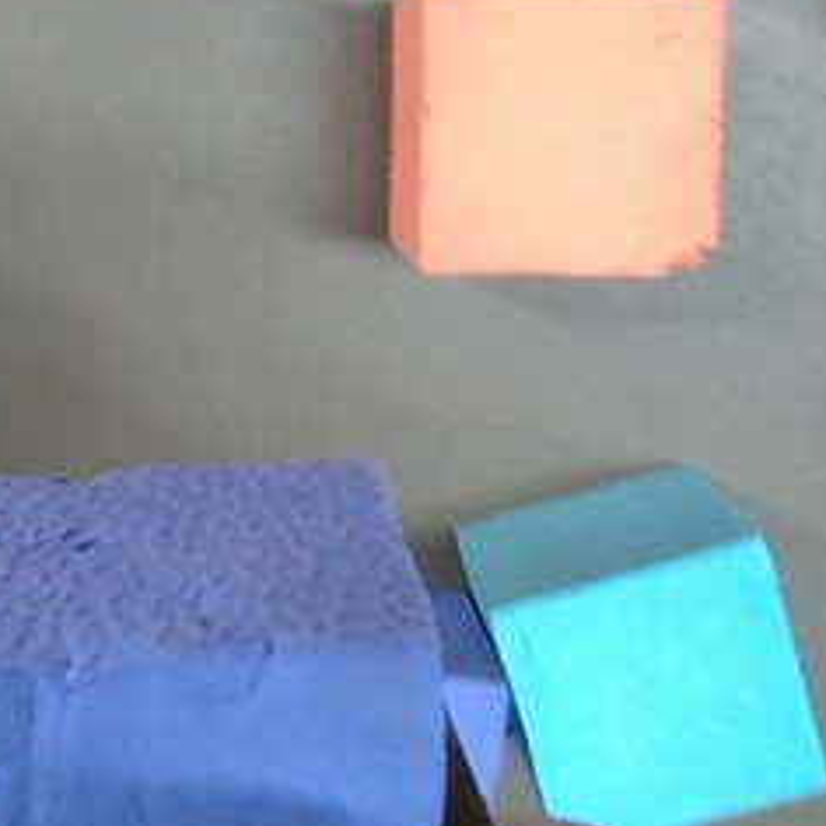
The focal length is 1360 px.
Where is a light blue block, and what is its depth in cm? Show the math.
Position in the image: (635, 610)
Opposite edges: (513, 694), (787, 619)
Apparent size = sqrt((787 - 513)**2 + (694 - 619)**2) = 284 px
Physical size ~ 6.0 cm
Distance = focal length * physical size / apparent size = 1360 * 6.0 / 284 = 28.7 cm
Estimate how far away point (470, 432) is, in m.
0.341
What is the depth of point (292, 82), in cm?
33.3
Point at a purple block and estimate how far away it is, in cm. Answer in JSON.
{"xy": [106, 743], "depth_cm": 11.7}
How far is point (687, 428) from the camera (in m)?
0.340
